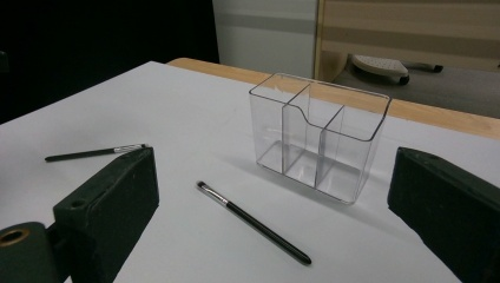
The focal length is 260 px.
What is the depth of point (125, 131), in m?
0.414
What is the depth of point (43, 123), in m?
0.459
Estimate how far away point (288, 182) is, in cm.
30.0
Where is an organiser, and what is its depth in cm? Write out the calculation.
Pixel: (294, 99)
Opposite edges: (295, 179), (324, 83)
Size in pixels = √((324 - 295)² + (179 - 83)²) = 100 px
True size ≈ 11.0 cm
Distance = focal length · true size / size in pixels = 260 · 11.0 / 100 = 28.6 cm
